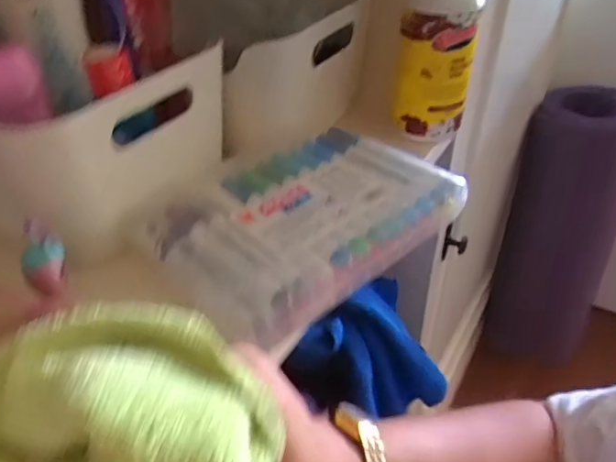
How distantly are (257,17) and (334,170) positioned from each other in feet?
0.439

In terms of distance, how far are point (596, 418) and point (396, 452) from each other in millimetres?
129

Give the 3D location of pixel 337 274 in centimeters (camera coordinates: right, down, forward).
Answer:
(1.7, 2.4, 28.6)

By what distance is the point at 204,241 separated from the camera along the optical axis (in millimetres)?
301

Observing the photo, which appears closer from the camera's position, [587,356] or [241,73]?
[241,73]

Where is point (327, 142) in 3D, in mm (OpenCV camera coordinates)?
(15, -66, 383)

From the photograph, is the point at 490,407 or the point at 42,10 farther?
the point at 490,407

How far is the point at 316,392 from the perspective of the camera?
1.529 feet

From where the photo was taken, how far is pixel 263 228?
302 millimetres

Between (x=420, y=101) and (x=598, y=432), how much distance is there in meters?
0.257

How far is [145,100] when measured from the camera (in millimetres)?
299

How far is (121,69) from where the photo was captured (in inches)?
11.55

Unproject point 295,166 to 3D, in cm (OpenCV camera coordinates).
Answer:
(-0.9, -4.6, 36.2)

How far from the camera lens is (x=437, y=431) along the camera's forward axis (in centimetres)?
30.4

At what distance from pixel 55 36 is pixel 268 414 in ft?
0.912

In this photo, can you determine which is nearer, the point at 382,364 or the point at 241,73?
the point at 241,73

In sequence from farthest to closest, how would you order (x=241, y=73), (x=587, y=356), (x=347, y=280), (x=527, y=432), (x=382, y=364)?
(x=587, y=356)
(x=382, y=364)
(x=241, y=73)
(x=527, y=432)
(x=347, y=280)

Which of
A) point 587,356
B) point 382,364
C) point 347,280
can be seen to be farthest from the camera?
point 587,356

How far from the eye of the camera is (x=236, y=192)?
1.105 feet

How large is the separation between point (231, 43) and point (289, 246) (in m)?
0.199

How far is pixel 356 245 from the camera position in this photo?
292 millimetres

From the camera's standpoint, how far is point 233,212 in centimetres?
31.7

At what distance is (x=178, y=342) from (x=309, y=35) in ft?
0.924
